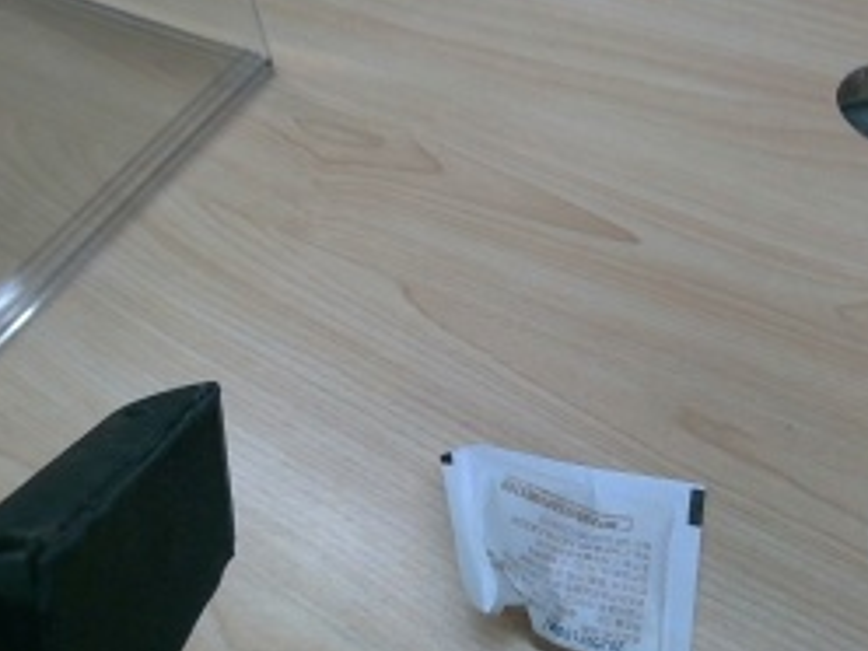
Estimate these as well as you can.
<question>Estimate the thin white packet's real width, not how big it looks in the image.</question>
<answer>Around 0.059 m.</answer>
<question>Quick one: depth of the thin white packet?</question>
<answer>Around 0.187 m.</answer>
